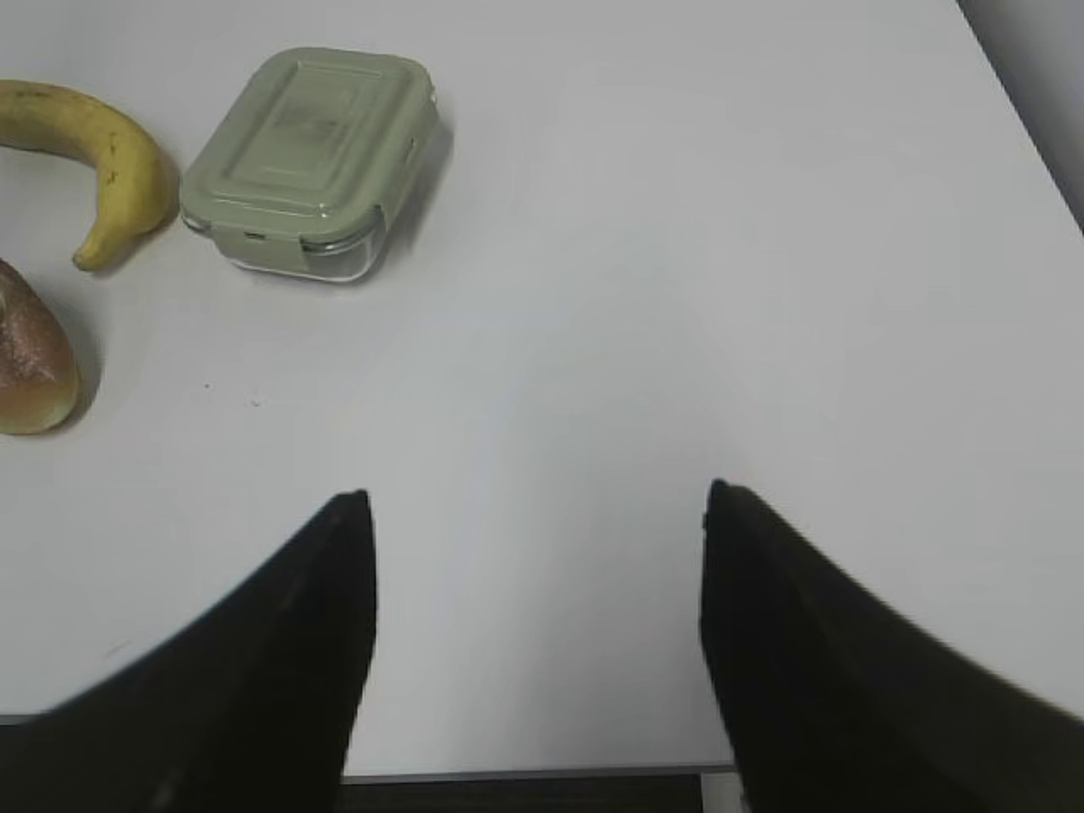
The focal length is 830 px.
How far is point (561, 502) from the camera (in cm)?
35.7
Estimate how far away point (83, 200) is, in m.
0.465
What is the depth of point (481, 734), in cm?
30.7
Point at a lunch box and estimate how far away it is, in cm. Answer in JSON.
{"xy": [314, 156], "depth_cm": 40.4}
